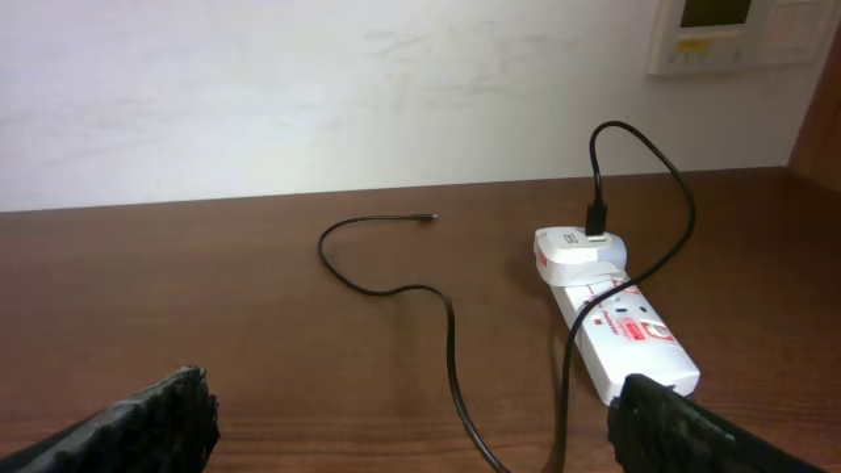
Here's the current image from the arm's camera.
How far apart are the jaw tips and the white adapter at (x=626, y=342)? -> The gap is 25.6 cm.
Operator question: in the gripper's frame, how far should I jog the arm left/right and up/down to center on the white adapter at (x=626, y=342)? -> The gripper should go 14.7 cm to the right and 12.2 cm down.
